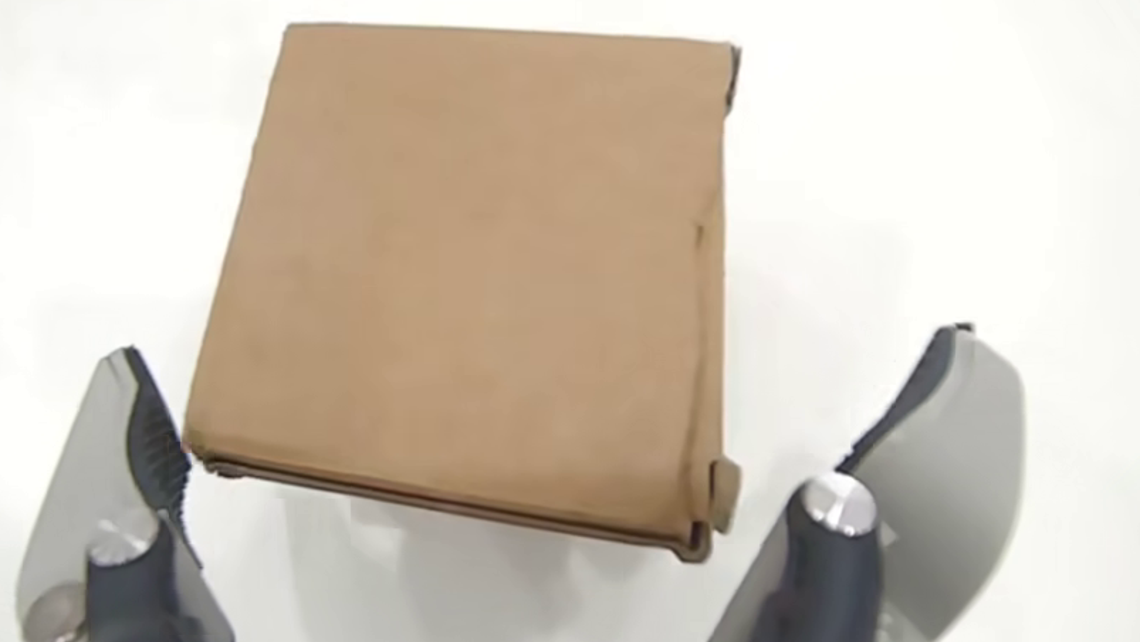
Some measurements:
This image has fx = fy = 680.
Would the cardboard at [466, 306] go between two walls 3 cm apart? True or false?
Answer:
False.
